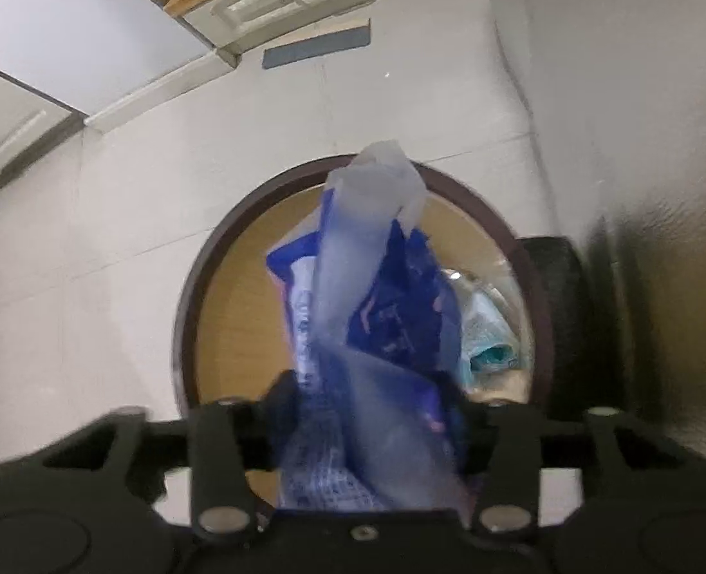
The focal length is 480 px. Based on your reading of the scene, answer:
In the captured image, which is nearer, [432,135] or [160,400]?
[432,135]

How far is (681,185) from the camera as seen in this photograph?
0.15 meters

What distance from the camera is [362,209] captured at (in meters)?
0.12

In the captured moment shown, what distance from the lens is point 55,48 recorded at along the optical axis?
0.78 meters

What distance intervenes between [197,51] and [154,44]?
100mm

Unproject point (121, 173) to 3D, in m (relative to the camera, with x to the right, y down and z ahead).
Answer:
(-0.575, -0.274, 1.070)

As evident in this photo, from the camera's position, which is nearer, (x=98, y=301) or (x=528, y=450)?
(x=528, y=450)

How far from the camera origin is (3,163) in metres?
1.17

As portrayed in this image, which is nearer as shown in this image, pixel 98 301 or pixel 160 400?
pixel 160 400

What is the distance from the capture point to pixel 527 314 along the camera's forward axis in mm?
237

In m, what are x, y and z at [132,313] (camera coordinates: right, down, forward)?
(-0.493, 0.063, 0.997)

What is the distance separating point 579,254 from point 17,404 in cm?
150.5

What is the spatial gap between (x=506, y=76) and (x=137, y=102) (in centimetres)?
84.3

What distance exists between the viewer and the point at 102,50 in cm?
82.7

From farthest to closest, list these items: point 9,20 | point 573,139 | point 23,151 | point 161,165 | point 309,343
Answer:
1. point 23,151
2. point 161,165
3. point 9,20
4. point 573,139
5. point 309,343

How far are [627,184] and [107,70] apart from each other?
1060mm

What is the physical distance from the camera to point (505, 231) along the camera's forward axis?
0.25m

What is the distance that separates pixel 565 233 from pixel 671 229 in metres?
0.46

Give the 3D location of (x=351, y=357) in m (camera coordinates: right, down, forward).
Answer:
(-0.001, 0.017, 0.114)

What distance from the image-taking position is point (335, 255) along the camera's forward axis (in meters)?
0.12

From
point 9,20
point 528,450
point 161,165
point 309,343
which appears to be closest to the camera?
point 528,450

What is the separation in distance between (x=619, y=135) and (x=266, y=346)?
0.30 meters

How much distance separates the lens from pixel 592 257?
42.3 centimetres
